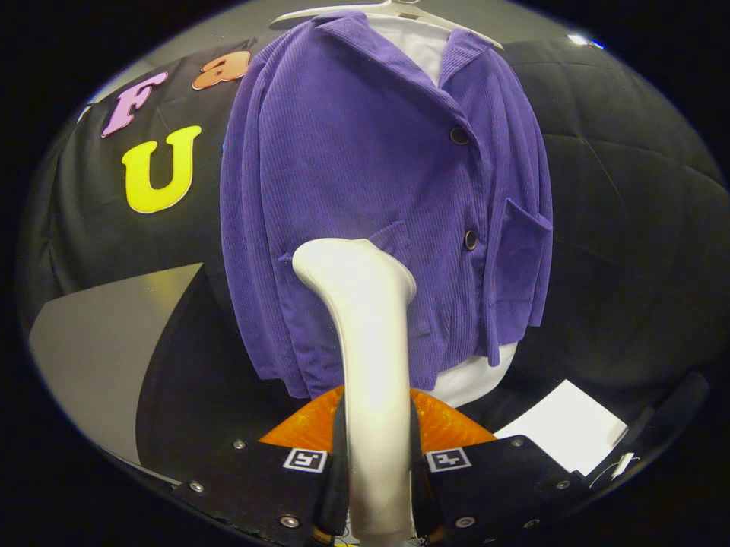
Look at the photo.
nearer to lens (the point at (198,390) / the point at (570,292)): The point at (198,390)
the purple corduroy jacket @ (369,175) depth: 20 cm
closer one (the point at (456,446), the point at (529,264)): The point at (456,446)
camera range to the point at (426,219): 22 cm
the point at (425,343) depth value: 25 cm
